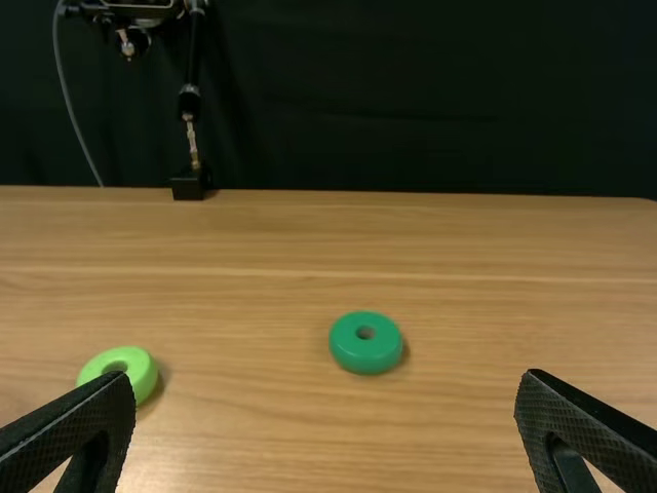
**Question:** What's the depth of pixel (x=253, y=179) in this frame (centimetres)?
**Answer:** 74.5cm

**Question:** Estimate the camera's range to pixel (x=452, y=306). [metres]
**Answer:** 0.377m

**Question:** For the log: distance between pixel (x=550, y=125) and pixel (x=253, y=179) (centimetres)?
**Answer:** 52.1cm

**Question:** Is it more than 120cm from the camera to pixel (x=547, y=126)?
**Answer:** no

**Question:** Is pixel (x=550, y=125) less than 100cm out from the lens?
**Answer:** yes

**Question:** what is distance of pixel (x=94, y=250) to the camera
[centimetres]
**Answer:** 46.9cm

